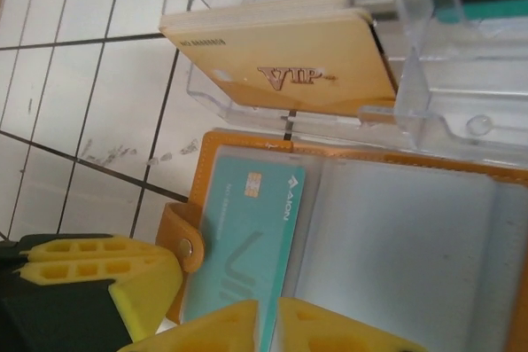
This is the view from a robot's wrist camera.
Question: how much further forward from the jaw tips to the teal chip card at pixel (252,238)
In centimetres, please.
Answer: About 6.1 cm

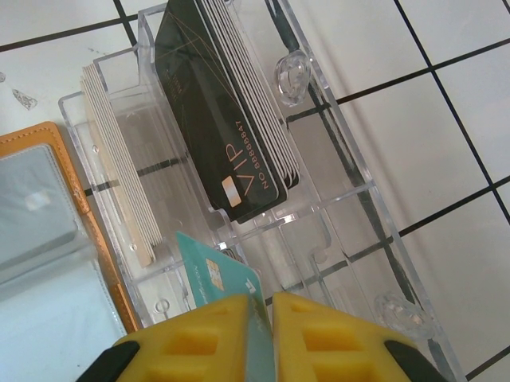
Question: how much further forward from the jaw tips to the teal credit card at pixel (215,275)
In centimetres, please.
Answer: About 1.8 cm

